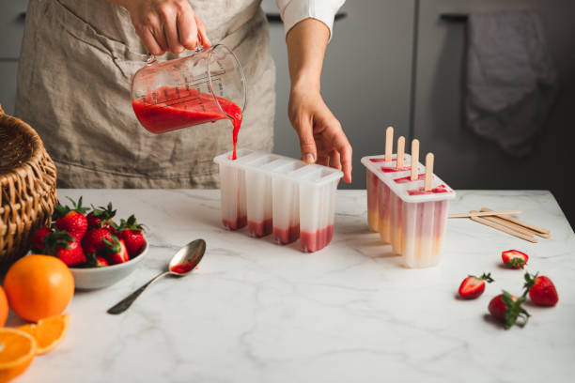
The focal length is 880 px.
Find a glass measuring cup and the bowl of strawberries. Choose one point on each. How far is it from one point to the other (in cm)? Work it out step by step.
Glass measuring cup: at (190, 91), depth ≈ 114.8 cm
Bowl of strawberries: at (92, 243), depth ≈ 104.1 cm
Difference across the image ≈ 21.8 cm
Depth difference = 114.8 - 104.1 = 10.7 cm
Total distance = √(difference across the image² + depth difference²) = √(21.8² + 10.7²) = 24.3 cm
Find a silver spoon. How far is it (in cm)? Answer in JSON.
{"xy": [174, 268], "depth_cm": 110.0}
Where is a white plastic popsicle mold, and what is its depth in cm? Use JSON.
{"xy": [278, 197], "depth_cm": 116.4}
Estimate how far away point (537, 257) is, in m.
1.157
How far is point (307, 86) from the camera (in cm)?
127.9
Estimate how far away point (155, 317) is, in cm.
101.2
